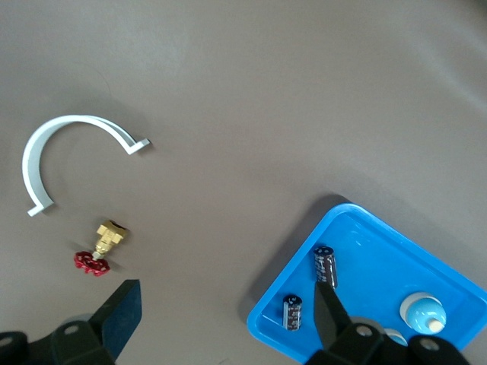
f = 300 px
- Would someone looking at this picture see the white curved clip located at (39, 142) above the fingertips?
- yes
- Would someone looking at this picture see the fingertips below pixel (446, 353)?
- no
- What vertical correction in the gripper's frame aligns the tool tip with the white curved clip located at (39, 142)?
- up by 100 millimeters
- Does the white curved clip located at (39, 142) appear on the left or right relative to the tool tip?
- left
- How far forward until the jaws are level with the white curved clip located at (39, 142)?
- 246 millimeters
